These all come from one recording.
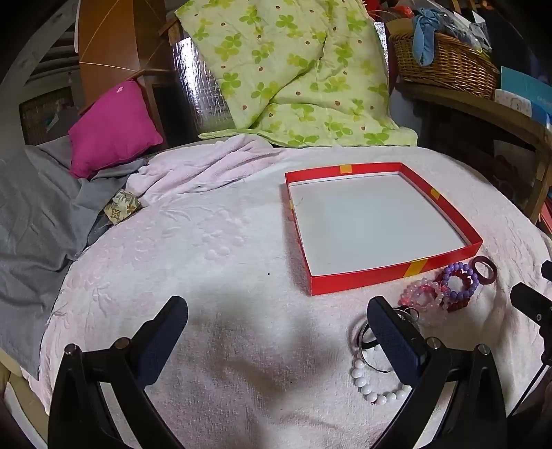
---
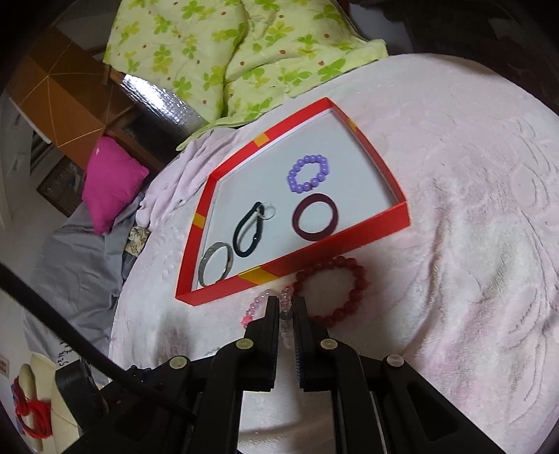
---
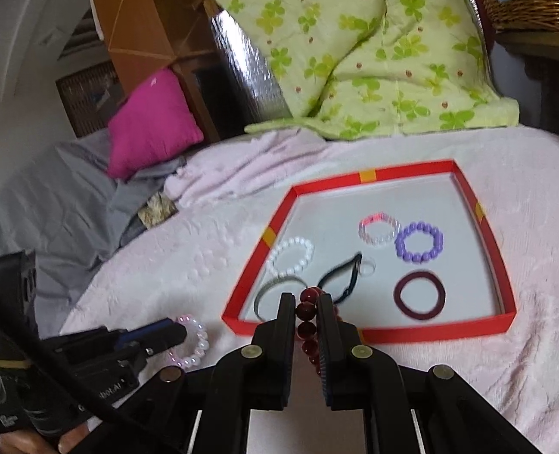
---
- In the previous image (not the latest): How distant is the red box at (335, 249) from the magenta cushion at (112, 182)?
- 36.4 in
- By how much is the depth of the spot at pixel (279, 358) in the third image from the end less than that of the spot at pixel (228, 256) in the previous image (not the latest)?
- 2.7 in
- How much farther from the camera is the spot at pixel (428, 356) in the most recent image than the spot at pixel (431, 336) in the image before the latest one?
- 2.5 in
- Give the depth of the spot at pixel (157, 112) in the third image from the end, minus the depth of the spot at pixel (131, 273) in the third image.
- 7.6 in
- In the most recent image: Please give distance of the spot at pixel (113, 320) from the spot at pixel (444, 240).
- 19.9 in
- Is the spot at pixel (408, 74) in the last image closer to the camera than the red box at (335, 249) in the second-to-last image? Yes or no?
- no
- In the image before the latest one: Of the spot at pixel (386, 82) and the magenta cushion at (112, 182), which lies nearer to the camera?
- the spot at pixel (386, 82)
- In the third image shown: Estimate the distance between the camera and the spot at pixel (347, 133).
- 25.5 in
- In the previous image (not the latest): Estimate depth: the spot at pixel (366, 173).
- 7.7 in
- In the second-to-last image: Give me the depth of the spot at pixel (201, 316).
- 9.6 in
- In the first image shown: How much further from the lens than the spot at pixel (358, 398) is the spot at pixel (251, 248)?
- 6.6 in
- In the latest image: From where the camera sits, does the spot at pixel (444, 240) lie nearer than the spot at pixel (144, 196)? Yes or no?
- yes
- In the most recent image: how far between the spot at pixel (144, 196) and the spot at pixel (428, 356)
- 30.9 in
